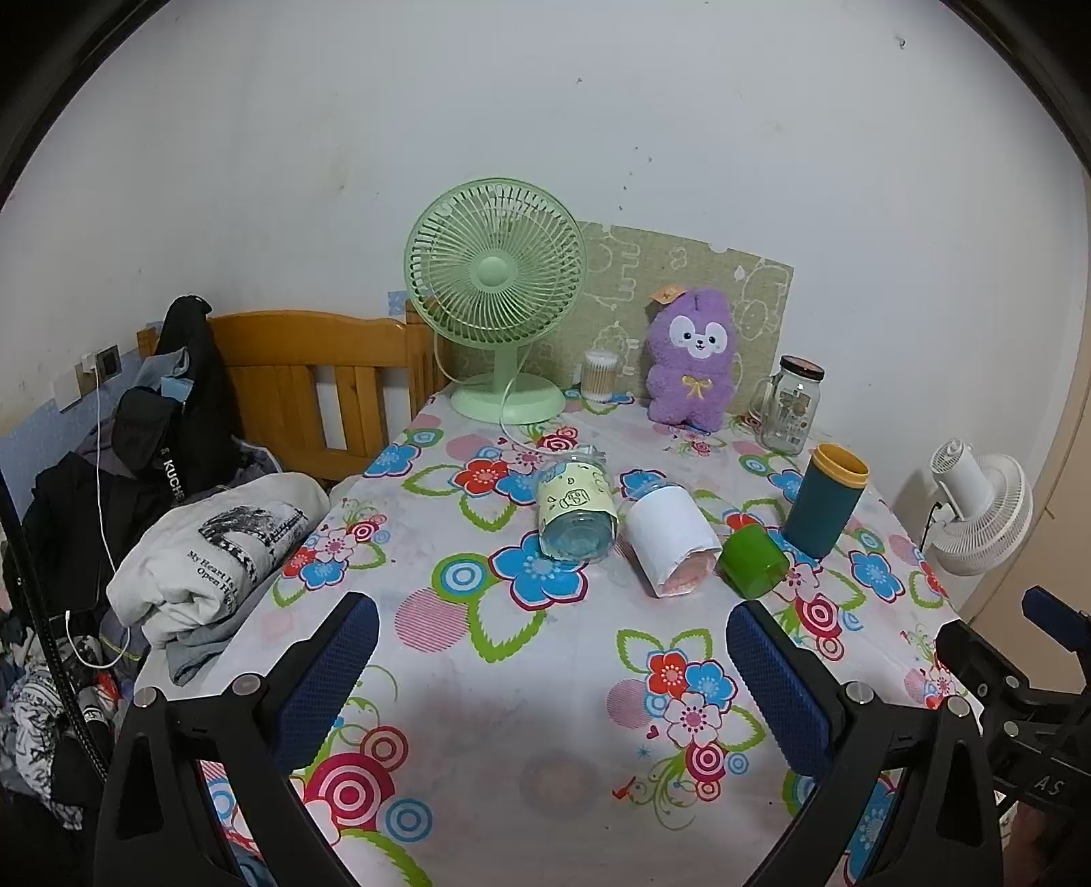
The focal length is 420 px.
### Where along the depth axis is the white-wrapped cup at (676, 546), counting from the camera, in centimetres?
29.8

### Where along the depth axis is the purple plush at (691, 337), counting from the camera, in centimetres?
57.0

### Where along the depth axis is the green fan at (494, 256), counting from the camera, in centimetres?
41.8

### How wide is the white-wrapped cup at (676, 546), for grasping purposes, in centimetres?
6.3

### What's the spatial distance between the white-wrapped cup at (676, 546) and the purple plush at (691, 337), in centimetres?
39.1

